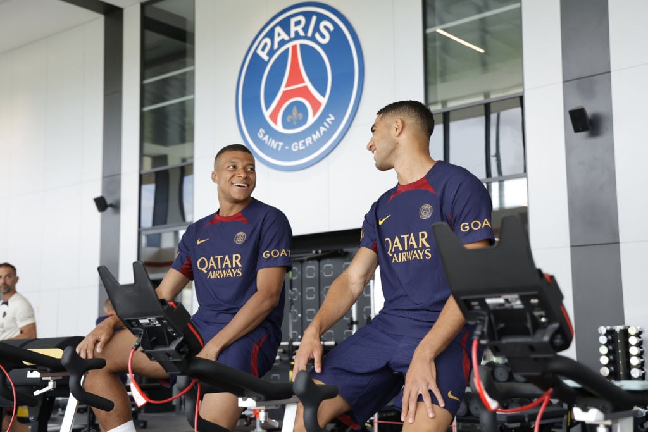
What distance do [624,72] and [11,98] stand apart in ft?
29.5

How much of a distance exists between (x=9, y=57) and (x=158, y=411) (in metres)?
6.25

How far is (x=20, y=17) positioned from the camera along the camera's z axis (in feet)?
33.5

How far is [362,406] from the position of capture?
2.22 metres

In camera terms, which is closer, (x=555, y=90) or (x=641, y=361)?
(x=641, y=361)

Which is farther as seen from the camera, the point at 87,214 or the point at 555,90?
the point at 87,214

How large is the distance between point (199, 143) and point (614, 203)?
480 centimetres

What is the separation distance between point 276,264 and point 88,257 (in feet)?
24.5

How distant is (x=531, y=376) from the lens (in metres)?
1.44

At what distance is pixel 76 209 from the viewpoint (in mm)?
9984

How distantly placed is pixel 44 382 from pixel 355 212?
4307 millimetres

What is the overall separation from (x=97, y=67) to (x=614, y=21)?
6.82 metres

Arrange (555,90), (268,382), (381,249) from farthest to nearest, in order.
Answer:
1. (555,90)
2. (381,249)
3. (268,382)

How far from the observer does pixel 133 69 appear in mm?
9609

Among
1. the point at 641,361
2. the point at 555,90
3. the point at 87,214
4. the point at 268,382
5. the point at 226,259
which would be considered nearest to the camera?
the point at 268,382

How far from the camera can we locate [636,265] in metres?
5.64

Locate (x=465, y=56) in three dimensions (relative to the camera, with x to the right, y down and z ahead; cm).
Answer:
(131, -148, 688)

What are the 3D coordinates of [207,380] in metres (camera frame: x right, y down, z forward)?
(-0.30, 0.42, 1.91)

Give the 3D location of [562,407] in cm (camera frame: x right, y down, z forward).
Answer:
(131, 105, 409)

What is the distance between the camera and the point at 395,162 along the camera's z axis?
7.95 ft

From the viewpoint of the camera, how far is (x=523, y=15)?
21.0 ft

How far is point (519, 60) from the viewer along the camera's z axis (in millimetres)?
6445

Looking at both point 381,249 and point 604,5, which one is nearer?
point 381,249
